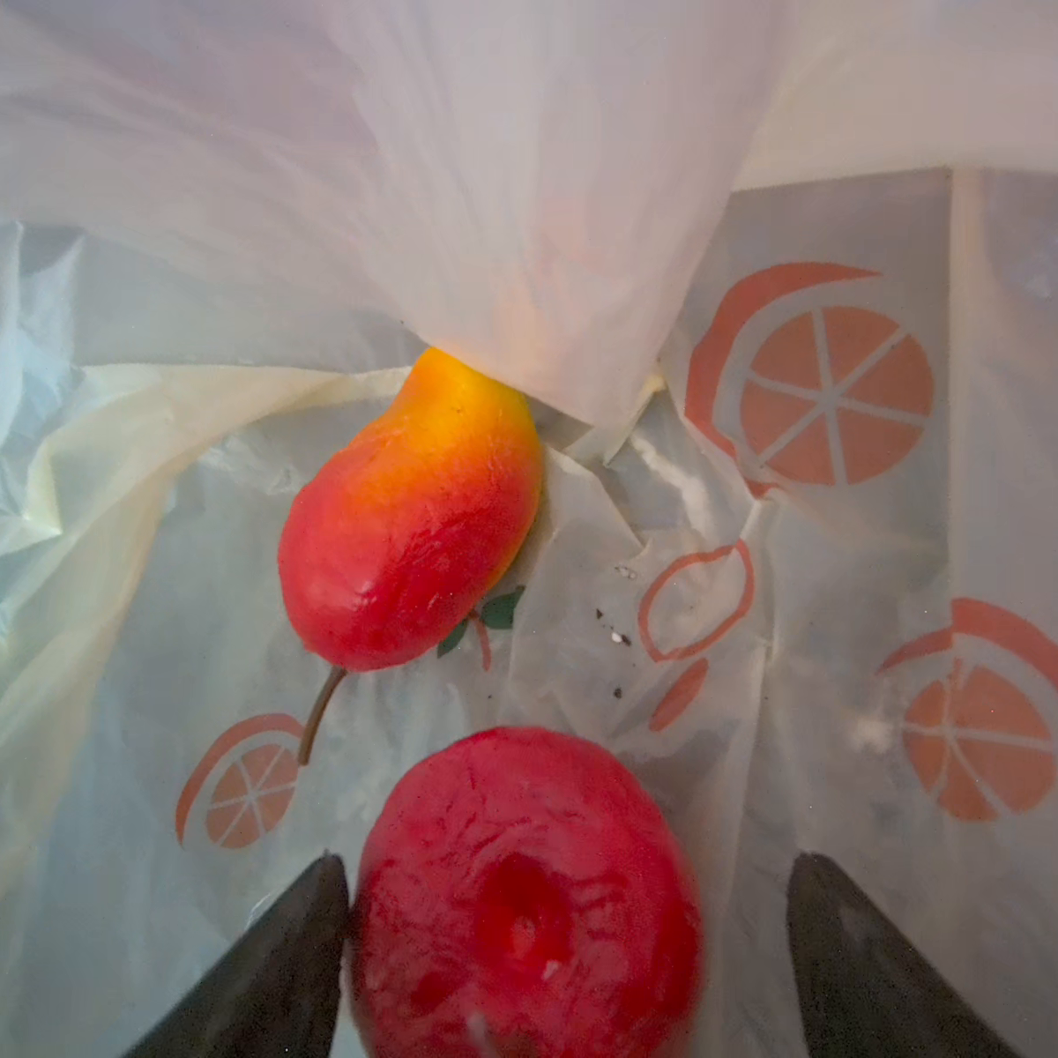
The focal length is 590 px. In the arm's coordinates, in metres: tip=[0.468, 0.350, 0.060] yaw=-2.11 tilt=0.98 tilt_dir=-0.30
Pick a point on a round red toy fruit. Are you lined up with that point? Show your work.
Round red toy fruit: pixel (529, 920)
Spot straight below the gripper: (568, 880)
Offset right in the image ~ -0.002 m
Offset up in the image ~ -0.005 m
Image right, in the arm's axes = (cos(yaw), sin(yaw)) = (cos(-2.11), sin(-2.11)) = (-0.513, -0.858)
Image up, in the arm's axes = (-sin(yaw), cos(yaw)) = (0.858, -0.513)
Move = offset right * image right + offset up * image up = -0.002 * (-0.513, -0.858) + (-0.005) * (0.858, -0.513) = (-0.003, 0.004) m
Target = tip + move = (0.468, 0.350) + (-0.003, 0.004) = (0.465, 0.354) m
Length of the move = sqrt((-0.003)**2 + 0.004**2) = 0.005 m
Lined up (within 0.02 m)? 0.005 < 0.02, so yes
